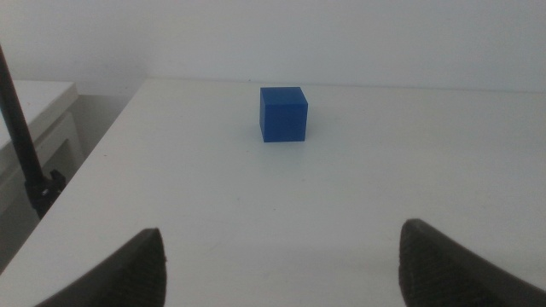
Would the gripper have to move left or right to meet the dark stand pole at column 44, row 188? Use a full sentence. To grasp the dark stand pole at column 44, row 188, the jaws have to slide left.
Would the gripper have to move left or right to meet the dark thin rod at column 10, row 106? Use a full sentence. To grasp the dark thin rod at column 10, row 106, the jaws have to slide left.
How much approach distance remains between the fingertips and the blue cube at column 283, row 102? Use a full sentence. Ignoring sideways offset, the blue cube at column 283, row 102 is ahead of the fingertips along the tool axis by 33.5cm.
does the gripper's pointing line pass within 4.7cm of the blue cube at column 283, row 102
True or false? true
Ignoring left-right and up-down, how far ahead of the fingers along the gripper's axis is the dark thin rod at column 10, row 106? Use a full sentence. The axial distance from the jaws to the dark thin rod at column 10, row 106 is 30.6cm.
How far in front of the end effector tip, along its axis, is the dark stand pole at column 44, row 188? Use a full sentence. The approach-axis offset between the TCP and the dark stand pole at column 44, row 188 is 32.1cm.
